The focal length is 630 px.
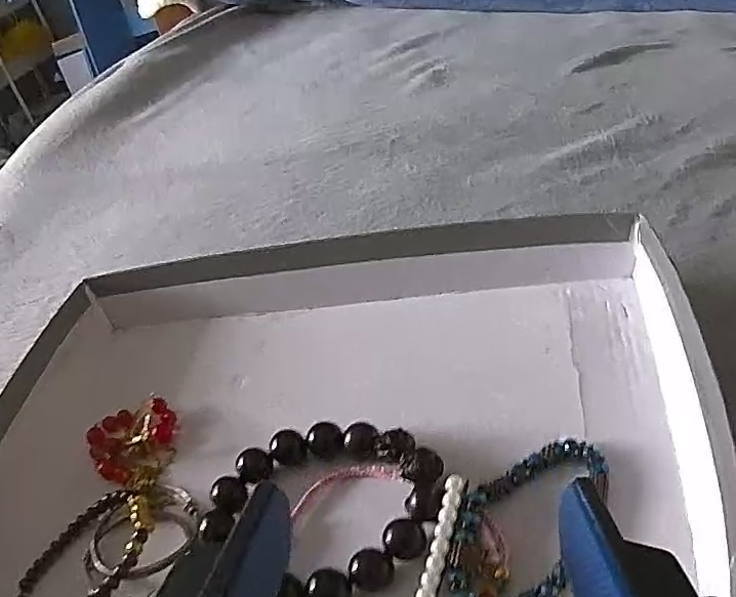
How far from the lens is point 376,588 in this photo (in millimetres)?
185

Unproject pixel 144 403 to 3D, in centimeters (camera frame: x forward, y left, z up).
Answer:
(28.5, 10.7, -4.9)

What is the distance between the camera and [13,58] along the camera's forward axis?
73.01 inches

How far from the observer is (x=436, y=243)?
0.931 feet

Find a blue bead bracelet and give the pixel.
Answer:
(530,492)

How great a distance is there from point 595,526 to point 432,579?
0.097 metres

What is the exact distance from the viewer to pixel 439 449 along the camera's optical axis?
230 mm

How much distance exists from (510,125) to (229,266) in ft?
0.804

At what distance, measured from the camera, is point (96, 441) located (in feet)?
0.883

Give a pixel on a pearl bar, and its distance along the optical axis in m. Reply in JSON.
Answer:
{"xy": [440, 553], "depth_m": 0.183}

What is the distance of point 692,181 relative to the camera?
0.342 metres

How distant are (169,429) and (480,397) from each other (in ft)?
0.448

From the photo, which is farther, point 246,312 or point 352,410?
point 246,312

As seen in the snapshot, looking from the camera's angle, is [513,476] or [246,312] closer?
[513,476]

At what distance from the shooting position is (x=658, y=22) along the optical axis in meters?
0.622

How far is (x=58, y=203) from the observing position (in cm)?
53.2

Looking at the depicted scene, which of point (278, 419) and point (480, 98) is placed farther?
point (480, 98)

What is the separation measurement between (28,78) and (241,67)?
1670 mm

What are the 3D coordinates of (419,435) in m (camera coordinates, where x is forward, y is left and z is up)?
(0.237, -0.020, -0.052)
